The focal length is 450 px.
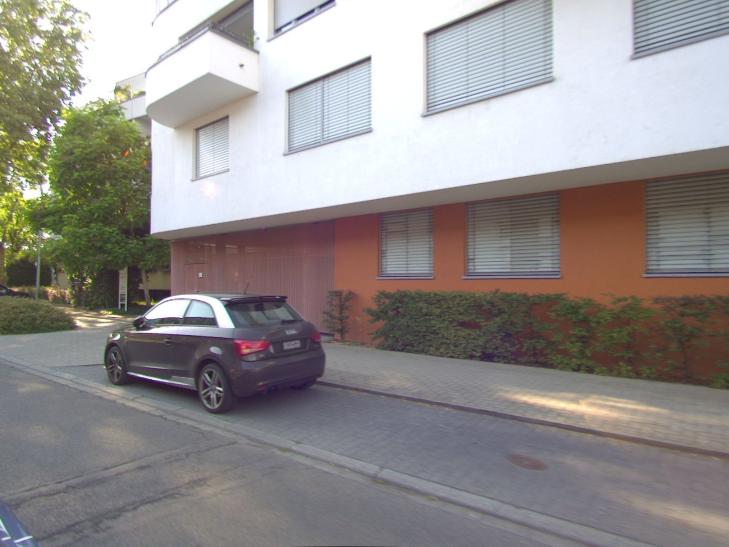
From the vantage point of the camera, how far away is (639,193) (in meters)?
7.71

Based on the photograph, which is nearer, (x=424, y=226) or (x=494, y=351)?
(x=494, y=351)

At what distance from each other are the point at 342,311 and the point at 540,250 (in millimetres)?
4869

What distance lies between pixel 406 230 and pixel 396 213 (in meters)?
0.51

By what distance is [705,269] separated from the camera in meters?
7.24

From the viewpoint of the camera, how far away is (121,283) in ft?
66.7

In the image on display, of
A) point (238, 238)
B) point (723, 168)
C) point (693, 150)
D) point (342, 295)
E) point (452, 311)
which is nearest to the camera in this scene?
point (693, 150)

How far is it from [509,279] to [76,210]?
17.8 metres

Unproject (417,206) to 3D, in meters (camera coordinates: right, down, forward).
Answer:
(1.16, -1.45, 10.12)

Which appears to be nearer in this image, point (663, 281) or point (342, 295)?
point (663, 281)

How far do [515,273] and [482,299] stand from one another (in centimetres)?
98

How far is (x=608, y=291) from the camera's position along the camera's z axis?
7938 mm

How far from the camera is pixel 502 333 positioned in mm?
8359

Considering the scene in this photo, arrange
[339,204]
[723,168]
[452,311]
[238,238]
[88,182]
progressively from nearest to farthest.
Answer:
[723,168]
[452,311]
[339,204]
[238,238]
[88,182]

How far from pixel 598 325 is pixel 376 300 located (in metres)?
4.41

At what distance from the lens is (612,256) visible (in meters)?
7.94

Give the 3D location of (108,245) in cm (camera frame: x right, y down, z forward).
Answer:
(-1028, -109, 1786)

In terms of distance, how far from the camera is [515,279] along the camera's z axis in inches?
353

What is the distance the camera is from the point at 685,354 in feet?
24.0

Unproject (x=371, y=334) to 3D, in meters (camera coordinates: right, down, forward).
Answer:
(0.14, 1.34, 10.22)

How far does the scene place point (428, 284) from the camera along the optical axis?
1014cm

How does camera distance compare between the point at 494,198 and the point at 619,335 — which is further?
the point at 494,198

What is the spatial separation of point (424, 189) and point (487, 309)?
2.45 metres
